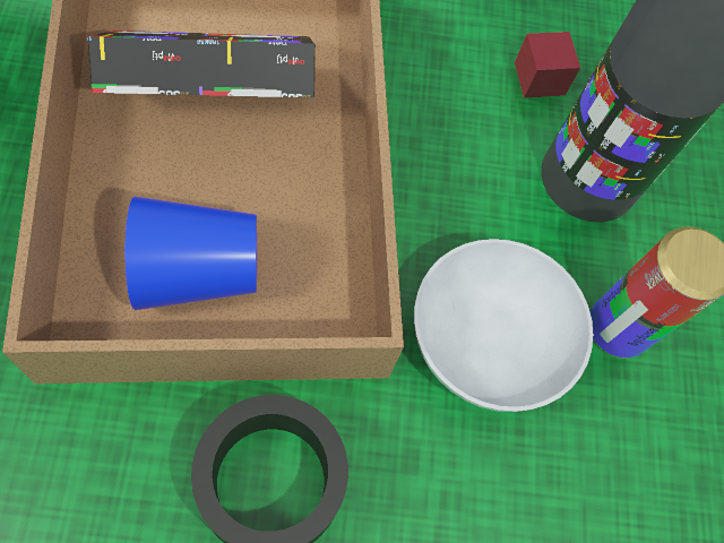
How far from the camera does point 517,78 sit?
0.727 m

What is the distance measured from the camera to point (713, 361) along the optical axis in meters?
0.632

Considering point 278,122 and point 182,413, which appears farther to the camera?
point 278,122

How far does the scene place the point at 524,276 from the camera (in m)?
0.624

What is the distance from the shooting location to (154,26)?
0.705 m

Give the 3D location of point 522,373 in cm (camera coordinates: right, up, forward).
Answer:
(12.4, -7.9, 60.6)

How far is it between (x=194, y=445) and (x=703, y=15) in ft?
1.429

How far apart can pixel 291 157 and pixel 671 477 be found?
0.394 meters

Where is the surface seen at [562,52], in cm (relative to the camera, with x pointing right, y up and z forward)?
(17.8, 19.4, 69.3)

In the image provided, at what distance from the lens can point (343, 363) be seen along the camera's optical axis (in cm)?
55.9

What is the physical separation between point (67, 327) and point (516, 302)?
34.8cm

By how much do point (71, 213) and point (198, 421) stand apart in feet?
0.652

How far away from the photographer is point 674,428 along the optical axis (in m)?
0.606

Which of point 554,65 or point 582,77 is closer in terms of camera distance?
point 554,65

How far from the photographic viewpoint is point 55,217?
59.8cm

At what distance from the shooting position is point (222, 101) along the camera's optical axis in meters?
0.681
